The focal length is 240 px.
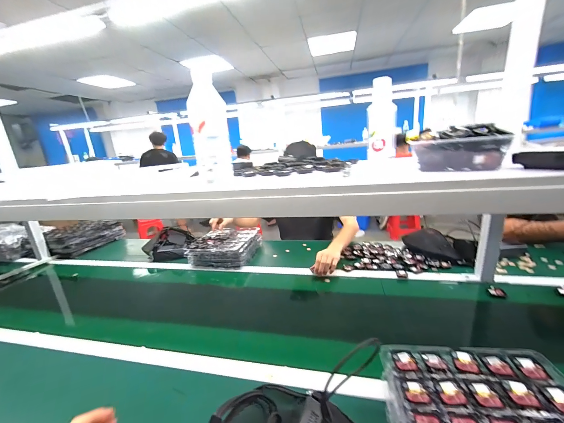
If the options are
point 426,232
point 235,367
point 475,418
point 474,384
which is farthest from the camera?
point 426,232

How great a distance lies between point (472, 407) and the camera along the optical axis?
35.1 centimetres

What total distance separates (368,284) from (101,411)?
2.516ft

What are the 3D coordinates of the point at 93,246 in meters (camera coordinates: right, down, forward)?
(-1.062, 0.197, 1.361)

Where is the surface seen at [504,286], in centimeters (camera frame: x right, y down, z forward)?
(69.8, 23.6, 75.9)

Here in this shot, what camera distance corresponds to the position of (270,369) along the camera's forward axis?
560mm

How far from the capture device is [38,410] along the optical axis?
95.1cm

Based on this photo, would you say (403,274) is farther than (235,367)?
Yes

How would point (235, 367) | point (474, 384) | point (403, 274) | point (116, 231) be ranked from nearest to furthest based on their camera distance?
point (474, 384), point (235, 367), point (403, 274), point (116, 231)

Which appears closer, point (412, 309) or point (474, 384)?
point (474, 384)

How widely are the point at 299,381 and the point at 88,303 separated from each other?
4.739 ft

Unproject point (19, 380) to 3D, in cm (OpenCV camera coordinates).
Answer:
(-99.5, 64.0, 91.5)

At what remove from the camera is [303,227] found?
4.958 ft

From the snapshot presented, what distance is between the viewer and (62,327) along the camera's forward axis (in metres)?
1.35

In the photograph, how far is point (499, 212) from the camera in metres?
0.71

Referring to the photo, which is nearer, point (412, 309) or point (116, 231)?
point (412, 309)

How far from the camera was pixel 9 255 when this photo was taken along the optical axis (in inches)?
48.87

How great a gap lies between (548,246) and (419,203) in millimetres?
625

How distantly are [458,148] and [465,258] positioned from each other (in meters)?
0.68

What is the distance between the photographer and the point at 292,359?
2.088ft

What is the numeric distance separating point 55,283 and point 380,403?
1.62m

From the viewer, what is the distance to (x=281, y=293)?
3.364 feet

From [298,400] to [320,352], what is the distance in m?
0.17
